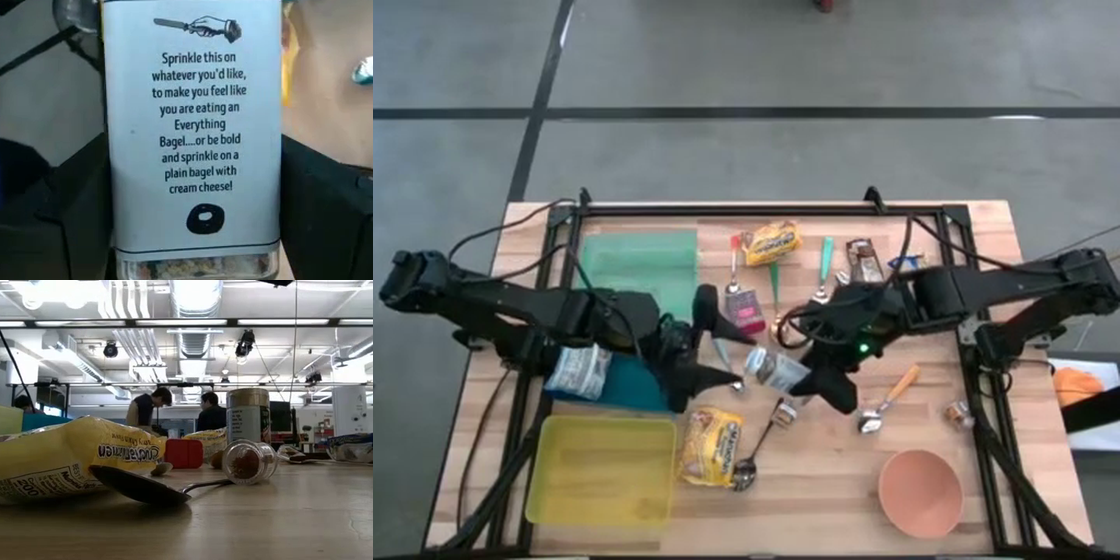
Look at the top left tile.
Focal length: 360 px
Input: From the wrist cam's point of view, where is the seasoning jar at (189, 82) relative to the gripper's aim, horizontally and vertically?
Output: left by 0 centimeters, up by 3 centimeters
